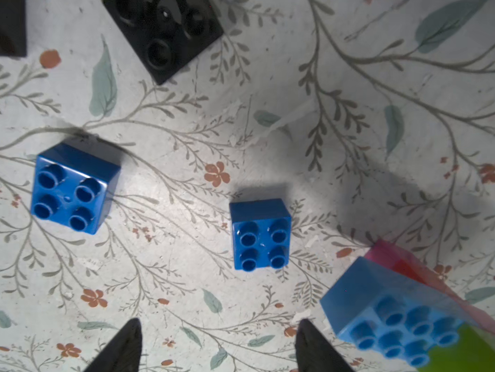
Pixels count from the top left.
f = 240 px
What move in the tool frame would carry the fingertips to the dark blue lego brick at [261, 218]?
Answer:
0.8 inches to the right, 0.9 inches up, 1.7 inches forward
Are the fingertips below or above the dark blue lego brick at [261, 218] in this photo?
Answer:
below
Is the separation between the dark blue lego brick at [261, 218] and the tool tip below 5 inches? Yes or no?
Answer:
yes
